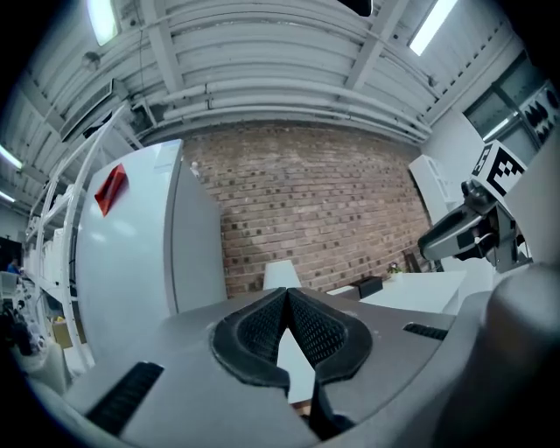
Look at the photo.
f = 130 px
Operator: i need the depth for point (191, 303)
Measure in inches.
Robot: 12.5 in
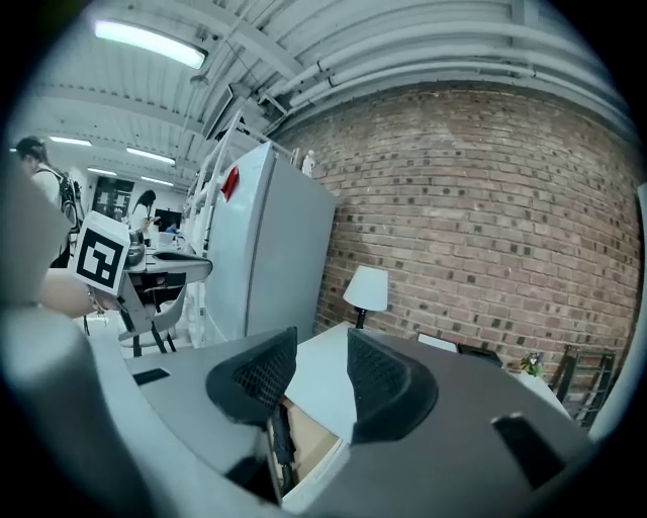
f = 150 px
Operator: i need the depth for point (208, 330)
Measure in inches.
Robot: 29.1 in
